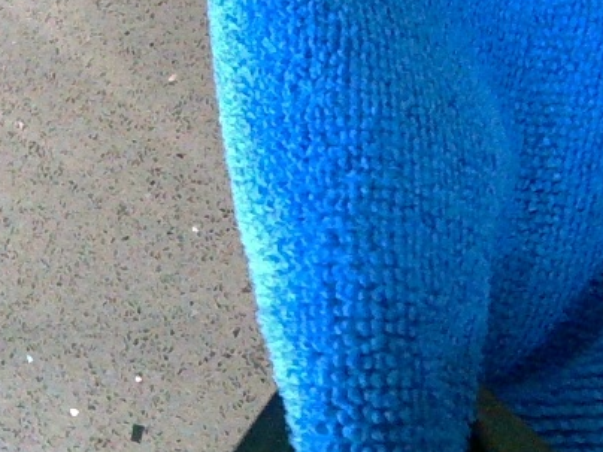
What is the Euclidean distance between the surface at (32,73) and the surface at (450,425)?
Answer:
331 millimetres
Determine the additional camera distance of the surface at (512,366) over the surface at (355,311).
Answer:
28 millimetres
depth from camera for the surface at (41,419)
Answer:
272 millimetres
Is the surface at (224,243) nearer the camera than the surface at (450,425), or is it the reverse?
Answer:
the surface at (450,425)
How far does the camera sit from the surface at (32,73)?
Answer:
335 millimetres
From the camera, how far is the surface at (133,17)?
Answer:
326 millimetres
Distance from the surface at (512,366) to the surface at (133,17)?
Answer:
294 millimetres
